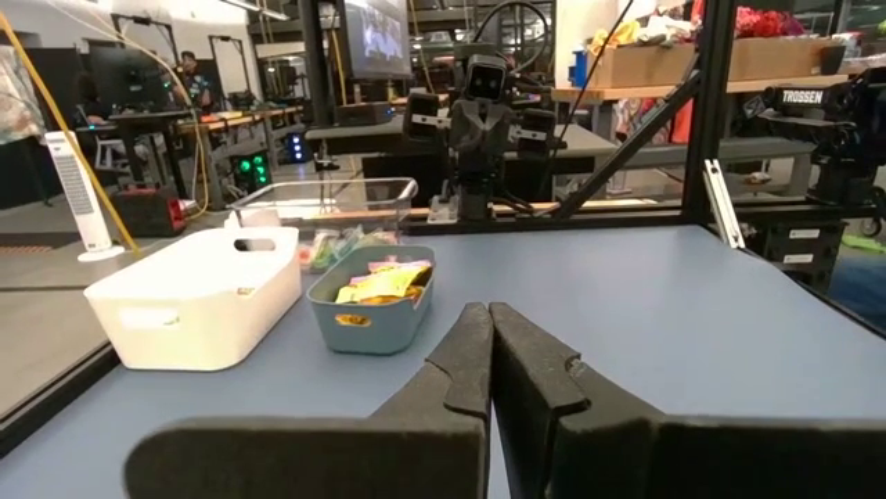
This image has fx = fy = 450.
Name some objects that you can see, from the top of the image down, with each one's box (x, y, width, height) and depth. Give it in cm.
computer monitor: [338, 0, 73, 79]; 116.8 cm
cardboard box: [590, 37, 249, 52]; 198.8 cm
computer monitor: [90, 47, 80, 64]; 363.9 cm
computer monitor: [277, 65, 21, 25]; 482.7 cm
white tower fan: [46, 132, 79, 130]; 338.8 cm
clear plastic container: [228, 177, 190, 96]; 62.8 cm
white plastic bin: [84, 227, 218, 144]; 39.1 cm
blue-gray plastic basket: [307, 245, 128, 110]; 41.7 cm
yellow snack bag: [354, 266, 75, 35]; 45.9 cm

